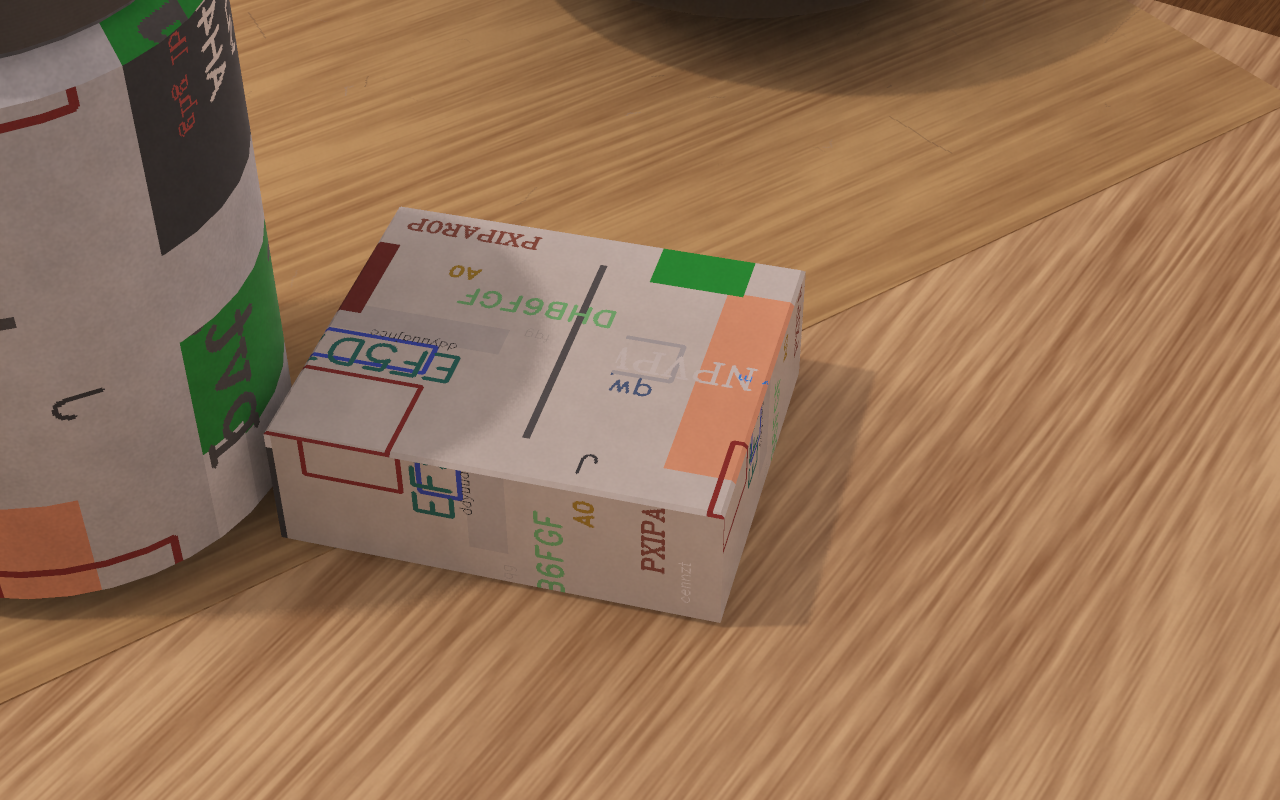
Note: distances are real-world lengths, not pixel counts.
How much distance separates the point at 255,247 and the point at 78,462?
5.1 cm

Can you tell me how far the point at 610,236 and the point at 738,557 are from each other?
4.33 inches

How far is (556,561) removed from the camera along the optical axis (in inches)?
14.68

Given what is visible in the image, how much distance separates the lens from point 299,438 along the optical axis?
370 millimetres

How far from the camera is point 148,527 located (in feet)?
1.21

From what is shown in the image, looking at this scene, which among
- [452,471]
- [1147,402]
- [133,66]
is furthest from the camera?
[1147,402]

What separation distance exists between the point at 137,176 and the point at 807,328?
0.17m

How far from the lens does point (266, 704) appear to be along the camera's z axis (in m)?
0.36

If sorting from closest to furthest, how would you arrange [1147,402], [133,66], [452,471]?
1. [133,66]
2. [452,471]
3. [1147,402]

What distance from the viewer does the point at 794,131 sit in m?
0.49

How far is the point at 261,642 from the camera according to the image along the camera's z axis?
371 millimetres

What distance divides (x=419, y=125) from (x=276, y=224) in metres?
0.05

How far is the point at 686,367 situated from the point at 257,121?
0.17 meters

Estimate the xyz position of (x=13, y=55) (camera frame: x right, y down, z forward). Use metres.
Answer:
(-0.096, -0.053, 0.304)

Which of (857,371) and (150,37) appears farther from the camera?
(857,371)

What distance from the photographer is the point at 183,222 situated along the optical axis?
1.107 feet

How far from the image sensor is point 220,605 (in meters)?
0.38

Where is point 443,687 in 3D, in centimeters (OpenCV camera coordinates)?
(-3.6, 5.3, 36.2)

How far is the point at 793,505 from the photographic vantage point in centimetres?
39.7

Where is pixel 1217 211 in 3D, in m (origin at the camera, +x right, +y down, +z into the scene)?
(0.137, -0.045, 0.470)

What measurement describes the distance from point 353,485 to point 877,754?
0.359 ft

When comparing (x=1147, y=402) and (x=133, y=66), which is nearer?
(x=133, y=66)
